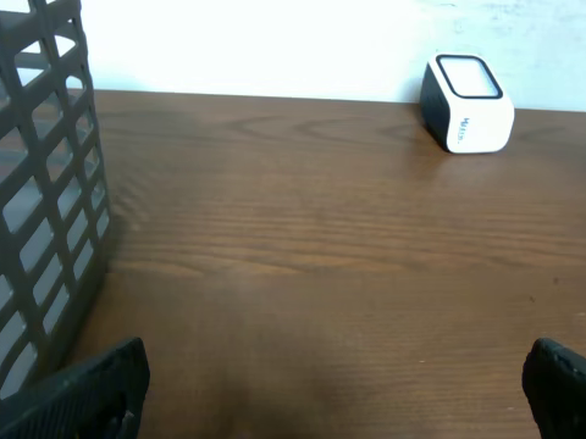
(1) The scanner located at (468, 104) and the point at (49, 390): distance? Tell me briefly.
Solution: About 18.5 in, straight-line.
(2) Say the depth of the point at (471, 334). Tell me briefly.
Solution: Roughly 10.6 in from the viewpoint.
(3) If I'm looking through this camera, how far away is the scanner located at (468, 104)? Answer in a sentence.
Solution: Its depth is about 17.3 in.
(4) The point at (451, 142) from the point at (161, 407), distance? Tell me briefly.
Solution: Estimated: 15.8 in.
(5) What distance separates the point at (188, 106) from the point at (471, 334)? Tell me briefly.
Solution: Roughly 17.2 in in a straight line.
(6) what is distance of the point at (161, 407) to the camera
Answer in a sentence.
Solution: It's roughly 9.0 in from the lens.
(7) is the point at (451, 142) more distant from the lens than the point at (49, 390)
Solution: Yes.
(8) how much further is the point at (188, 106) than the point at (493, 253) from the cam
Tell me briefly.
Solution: Around 7.8 in deeper.
